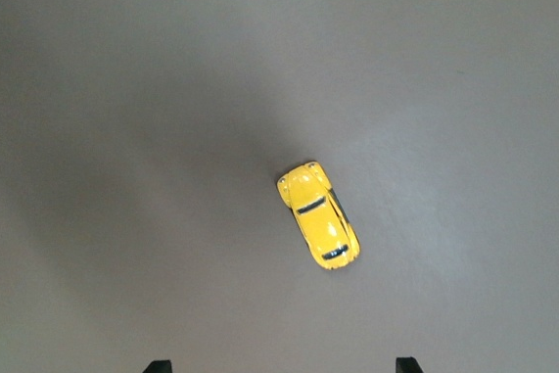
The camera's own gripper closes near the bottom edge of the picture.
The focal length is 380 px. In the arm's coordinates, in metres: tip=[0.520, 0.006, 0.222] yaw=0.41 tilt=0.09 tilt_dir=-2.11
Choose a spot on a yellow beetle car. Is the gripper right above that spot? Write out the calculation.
Yellow beetle car: pixel (304, 187)
Going straight down, the gripper lands at: (311, 256)
Gap right in the image: about -0.005 m
Gap up in the image: about 0.063 m
Image right, in the arm's axes = (cos(yaw), sin(yaw)) = (cos(0.41), sin(0.41)) = (0.917, 0.399)
Image up, in the arm's axes = (-sin(yaw), cos(yaw)) = (-0.399, 0.917)
Move = gap right * image right + gap up * image up = -0.005 * (0.917, 0.399) + 0.063 * (-0.399, 0.917) = (-0.030, 0.056) m
Target = tip + move = (0.520, 0.006) + (-0.030, 0.056) = (0.490, 0.062) m
Length of the move = sqrt((-0.030)^2 + 0.056^2) = 0.064 m
Lined up (within 0.02 m)? 0.064 >= 0.02, so no
